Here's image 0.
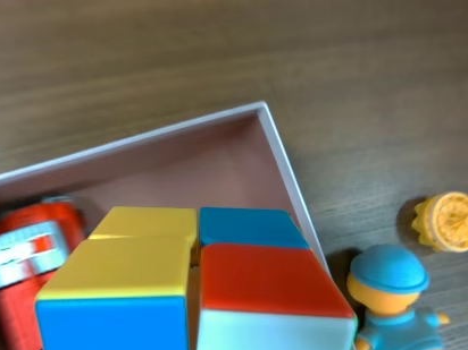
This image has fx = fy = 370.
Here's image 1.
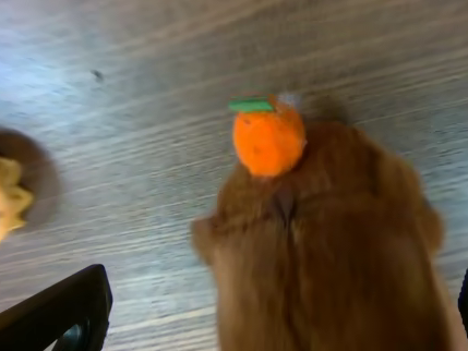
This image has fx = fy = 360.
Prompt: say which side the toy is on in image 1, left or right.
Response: right

